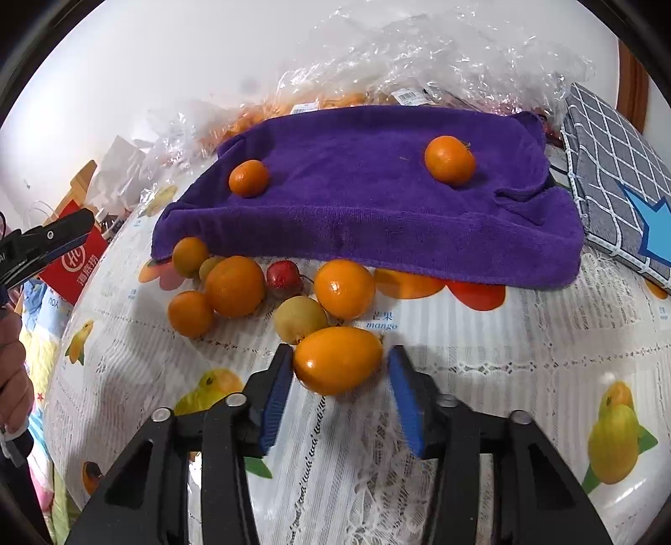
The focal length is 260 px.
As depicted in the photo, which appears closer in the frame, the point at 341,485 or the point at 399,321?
the point at 341,485

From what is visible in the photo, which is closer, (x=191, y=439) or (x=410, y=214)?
(x=191, y=439)

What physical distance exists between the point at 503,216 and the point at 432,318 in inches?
3.75

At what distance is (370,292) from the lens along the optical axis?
0.434ft

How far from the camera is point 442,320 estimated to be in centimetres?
13.4

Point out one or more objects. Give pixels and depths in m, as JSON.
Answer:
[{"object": "oval orange fruit", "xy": [338, 361], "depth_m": 0.103}, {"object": "purple towel", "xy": [378, 201], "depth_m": 0.193}]

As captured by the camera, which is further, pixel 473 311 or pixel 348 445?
pixel 473 311

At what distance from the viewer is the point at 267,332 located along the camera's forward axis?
0.496ft

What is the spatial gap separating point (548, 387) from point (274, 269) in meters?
0.171

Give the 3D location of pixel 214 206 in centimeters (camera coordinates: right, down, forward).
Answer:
(-13.1, -8.3, 23.7)

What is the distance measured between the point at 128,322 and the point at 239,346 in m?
0.143

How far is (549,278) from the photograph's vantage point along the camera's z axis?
11.4cm

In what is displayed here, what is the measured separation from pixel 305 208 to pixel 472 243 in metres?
0.098

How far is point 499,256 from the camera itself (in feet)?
0.394

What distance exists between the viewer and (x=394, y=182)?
202 mm

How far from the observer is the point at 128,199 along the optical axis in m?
0.429

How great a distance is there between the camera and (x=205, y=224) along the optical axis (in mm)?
188

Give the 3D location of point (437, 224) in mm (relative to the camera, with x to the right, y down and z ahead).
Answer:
(50, -31, 125)
